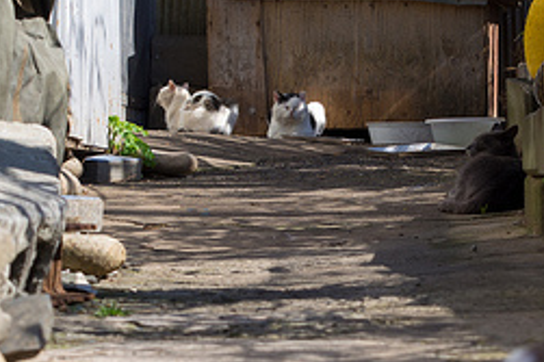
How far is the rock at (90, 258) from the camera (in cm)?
572.7
